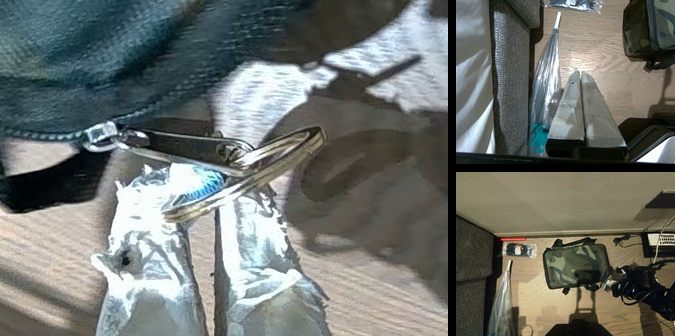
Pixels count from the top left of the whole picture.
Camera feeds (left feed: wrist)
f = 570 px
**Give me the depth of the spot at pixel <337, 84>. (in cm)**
approx. 25.3 centimeters

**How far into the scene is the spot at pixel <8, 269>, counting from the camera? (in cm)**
approx. 33.1 centimeters

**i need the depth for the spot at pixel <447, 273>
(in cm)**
approx. 26.6 centimeters

